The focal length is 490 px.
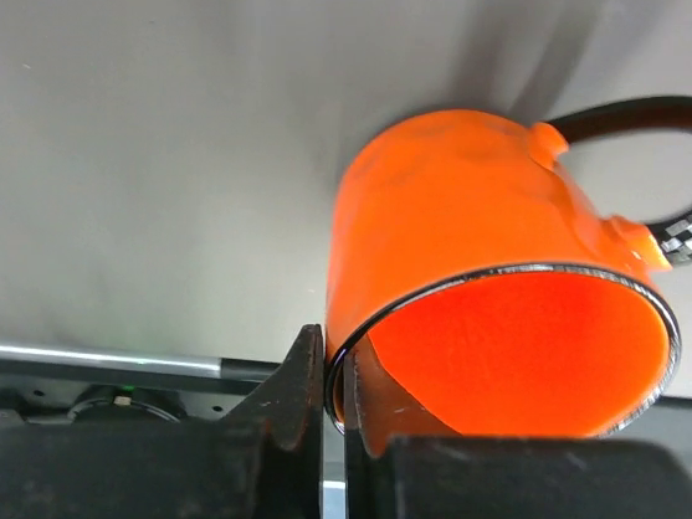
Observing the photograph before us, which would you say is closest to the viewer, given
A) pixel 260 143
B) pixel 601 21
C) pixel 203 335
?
pixel 601 21

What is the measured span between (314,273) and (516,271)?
12.5cm

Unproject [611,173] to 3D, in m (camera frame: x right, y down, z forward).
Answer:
(0.098, -0.032, 0.181)

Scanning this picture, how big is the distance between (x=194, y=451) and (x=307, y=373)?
7.0 cm

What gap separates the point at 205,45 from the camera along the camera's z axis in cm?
15.3

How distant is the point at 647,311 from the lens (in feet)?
0.411

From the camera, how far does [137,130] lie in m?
0.172

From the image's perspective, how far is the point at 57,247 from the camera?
0.686 feet

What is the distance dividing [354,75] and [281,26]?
0.027 meters

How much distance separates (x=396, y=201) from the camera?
133 millimetres

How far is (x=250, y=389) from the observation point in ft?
0.880

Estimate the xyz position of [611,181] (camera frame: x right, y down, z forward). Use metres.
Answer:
(0.099, -0.029, 0.184)

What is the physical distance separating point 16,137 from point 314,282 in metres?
0.129

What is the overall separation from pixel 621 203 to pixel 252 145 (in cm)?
14.2

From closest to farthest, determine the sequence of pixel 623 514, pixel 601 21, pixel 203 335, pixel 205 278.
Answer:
pixel 623 514 → pixel 601 21 → pixel 205 278 → pixel 203 335

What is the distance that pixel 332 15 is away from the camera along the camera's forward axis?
147 millimetres

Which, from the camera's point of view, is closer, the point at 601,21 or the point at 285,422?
the point at 285,422

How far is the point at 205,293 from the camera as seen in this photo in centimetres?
22.6

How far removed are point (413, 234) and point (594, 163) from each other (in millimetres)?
100

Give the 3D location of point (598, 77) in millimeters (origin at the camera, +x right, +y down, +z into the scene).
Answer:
(81, -58, 158)

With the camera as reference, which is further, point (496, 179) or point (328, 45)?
point (328, 45)

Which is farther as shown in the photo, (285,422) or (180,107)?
(180,107)

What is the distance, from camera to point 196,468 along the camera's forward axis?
3.1cm
